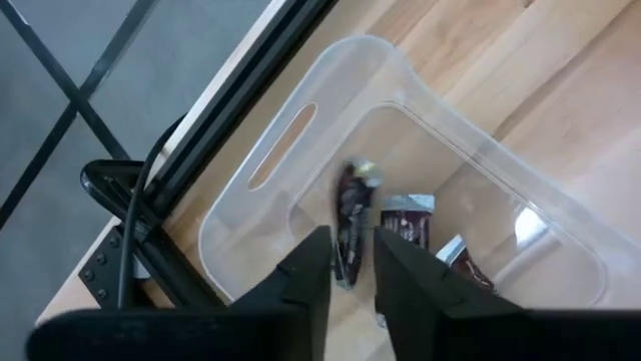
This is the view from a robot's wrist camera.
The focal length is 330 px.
The gripper's remaining advance to be level with the dark brown candy at <350, 217> is 7.9 cm.
